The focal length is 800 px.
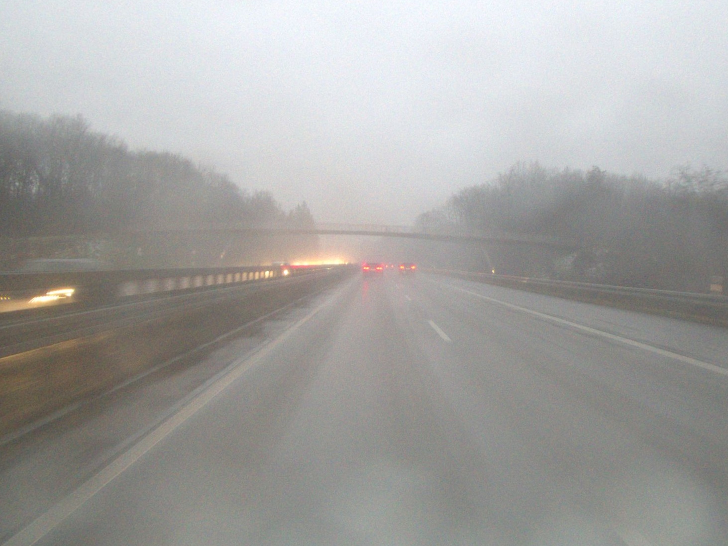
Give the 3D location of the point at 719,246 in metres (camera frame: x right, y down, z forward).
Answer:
(10.28, -0.73, 22.85)

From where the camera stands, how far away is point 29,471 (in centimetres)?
607

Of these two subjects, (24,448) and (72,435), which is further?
(72,435)

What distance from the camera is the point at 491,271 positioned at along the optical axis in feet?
219

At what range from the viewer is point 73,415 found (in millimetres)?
7717

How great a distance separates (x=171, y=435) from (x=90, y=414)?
1.01 meters

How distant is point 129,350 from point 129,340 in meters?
1.54

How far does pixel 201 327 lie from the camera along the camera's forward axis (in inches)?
639

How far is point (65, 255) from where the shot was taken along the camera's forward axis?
19.2m

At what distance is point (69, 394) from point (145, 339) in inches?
209

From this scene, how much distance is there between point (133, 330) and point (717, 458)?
10753 mm

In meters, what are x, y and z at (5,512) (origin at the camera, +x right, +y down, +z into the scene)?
(-2.24, 1.43, 5.14)

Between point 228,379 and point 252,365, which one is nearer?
point 228,379

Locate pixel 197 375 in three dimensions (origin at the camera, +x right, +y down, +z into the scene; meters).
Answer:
(-2.34, 1.37, 11.46)

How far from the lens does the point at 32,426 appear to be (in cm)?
703

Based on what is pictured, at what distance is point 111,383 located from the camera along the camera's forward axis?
30.0 feet

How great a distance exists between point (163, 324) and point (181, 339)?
2.37 metres

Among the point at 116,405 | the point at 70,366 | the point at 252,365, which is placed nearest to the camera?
the point at 116,405

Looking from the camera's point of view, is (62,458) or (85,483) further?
(62,458)

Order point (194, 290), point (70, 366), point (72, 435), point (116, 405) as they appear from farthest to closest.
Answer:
1. point (194, 290)
2. point (70, 366)
3. point (116, 405)
4. point (72, 435)

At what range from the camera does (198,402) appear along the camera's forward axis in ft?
29.5

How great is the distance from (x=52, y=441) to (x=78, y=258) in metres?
13.0

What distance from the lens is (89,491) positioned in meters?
5.51
